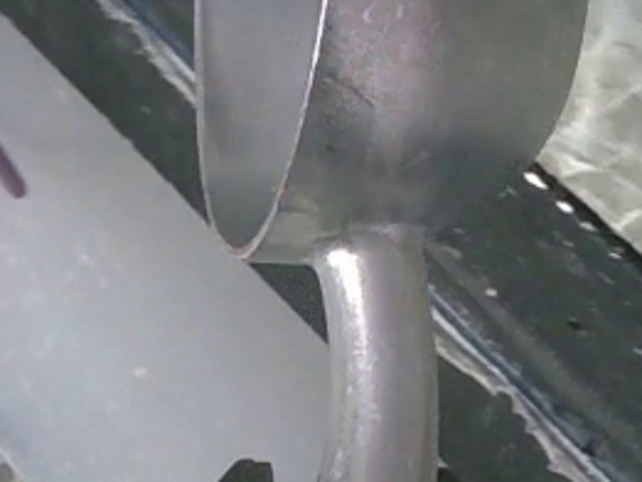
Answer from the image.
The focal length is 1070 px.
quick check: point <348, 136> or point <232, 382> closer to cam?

point <348, 136>

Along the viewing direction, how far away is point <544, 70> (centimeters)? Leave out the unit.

12.4

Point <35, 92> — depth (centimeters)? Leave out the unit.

45.0

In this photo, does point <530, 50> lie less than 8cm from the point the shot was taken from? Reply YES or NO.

NO

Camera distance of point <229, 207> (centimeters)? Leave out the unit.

16.8

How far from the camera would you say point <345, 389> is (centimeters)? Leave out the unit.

12.5

